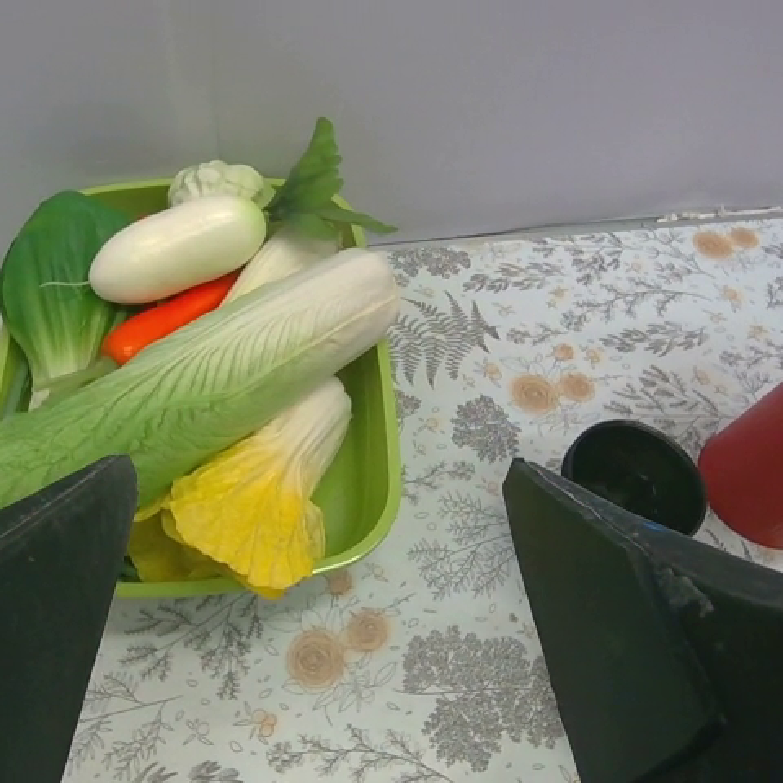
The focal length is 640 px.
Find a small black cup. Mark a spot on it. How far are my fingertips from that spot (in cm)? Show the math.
Where the fingertips would meet: pixel (320, 474), depth ≈ 14.9 cm
Small black cup: pixel (627, 464), depth ≈ 45.3 cm
Forward = object depth - fingertip depth = 45.3 - 14.9 = 30.4 cm
Right of the fingertips ≈ 21.5 cm
Down from the fingertips ≈ 2.9 cm
Total distance = sqrt(forward^2 + right^2 + down^2) = sqrt(30.4^2 + 21.5^2 + 2.9^2) = 37.3 cm
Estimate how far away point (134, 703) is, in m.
0.421
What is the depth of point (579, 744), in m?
0.109
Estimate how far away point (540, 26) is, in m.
0.491
